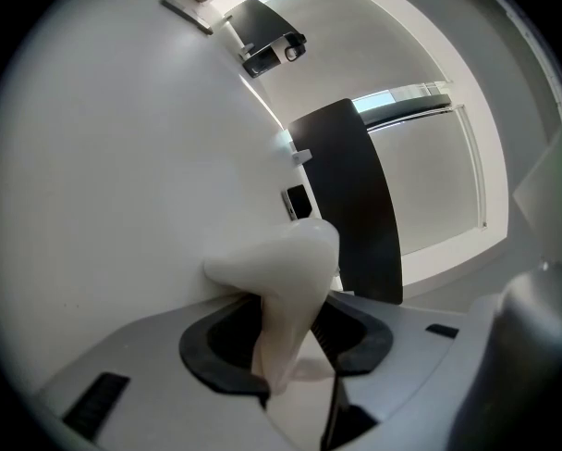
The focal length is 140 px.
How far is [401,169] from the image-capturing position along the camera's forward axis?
52.8 centimetres

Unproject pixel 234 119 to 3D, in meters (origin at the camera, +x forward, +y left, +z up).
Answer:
(0.166, 0.067, 0.150)

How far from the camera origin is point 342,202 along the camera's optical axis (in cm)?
43.1

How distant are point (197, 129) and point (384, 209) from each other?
50.0 centimetres

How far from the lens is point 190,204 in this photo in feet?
0.28

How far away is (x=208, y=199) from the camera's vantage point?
101mm

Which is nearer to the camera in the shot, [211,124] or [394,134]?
[211,124]

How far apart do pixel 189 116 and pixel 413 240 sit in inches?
38.31

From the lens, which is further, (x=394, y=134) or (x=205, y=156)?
(x=394, y=134)

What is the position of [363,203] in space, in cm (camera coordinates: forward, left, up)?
(40.6, -26.6, 7.2)

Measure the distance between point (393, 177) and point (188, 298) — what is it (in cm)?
82.7

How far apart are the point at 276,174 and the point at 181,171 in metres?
0.18

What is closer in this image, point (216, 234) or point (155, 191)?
point (155, 191)

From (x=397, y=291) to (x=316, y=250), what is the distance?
620 millimetres

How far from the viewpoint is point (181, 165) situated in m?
0.09

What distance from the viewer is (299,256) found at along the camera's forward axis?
0.07 m

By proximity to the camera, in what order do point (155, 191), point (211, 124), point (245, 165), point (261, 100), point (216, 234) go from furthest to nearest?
point (261, 100) → point (245, 165) → point (211, 124) → point (216, 234) → point (155, 191)

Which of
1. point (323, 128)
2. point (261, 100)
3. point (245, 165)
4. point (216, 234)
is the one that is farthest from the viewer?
point (323, 128)

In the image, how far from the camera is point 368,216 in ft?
1.35

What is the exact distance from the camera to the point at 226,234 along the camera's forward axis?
10.7 centimetres

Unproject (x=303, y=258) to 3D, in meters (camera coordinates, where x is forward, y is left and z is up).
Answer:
(0.069, -0.011, -0.017)

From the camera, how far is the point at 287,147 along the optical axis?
416mm

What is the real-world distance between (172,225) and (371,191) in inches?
19.05
